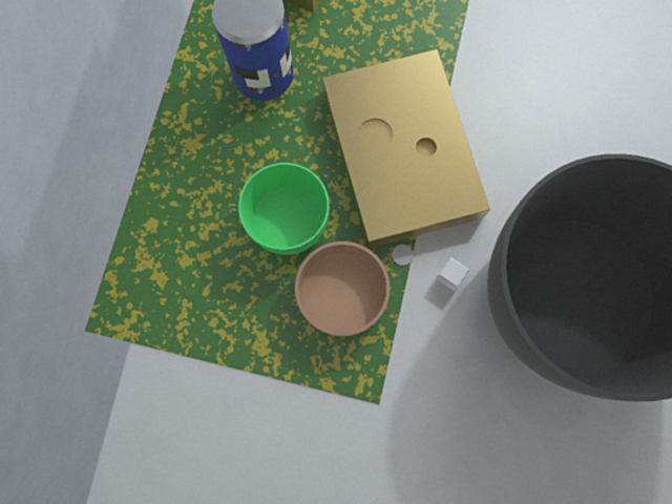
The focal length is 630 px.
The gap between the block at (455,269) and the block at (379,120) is 1.3 inches.
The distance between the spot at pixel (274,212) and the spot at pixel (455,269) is 7.6 inches.
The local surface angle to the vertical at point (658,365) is 11°.
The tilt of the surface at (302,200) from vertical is 90°.
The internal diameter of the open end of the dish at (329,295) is 3.3 inches.
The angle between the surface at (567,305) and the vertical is 90°.
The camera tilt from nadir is 13°.
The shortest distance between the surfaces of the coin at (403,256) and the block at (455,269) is 1.2 inches.
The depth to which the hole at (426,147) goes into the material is 0.4 inches.
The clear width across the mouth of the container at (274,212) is 3.3 inches.
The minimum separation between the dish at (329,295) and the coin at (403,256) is 0.7 inches.
